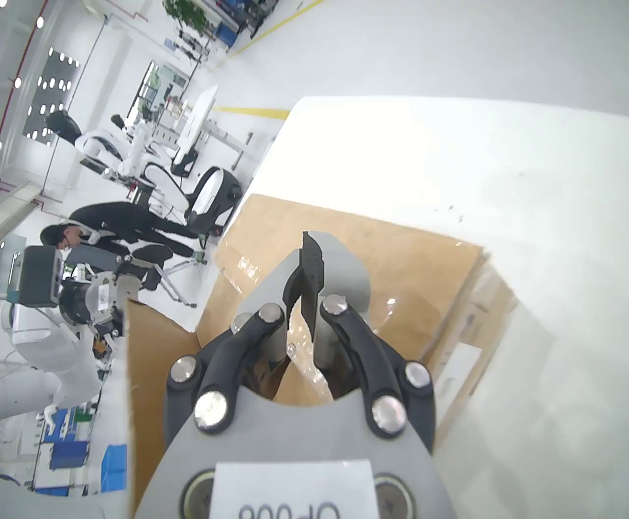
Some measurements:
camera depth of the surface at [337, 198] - 45 centimetres
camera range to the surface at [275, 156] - 70 centimetres
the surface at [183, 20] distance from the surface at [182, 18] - 11 centimetres
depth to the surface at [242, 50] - 438 centimetres
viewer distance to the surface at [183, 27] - 479 centimetres
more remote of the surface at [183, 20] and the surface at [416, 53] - the surface at [183, 20]
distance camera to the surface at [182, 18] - 452 centimetres
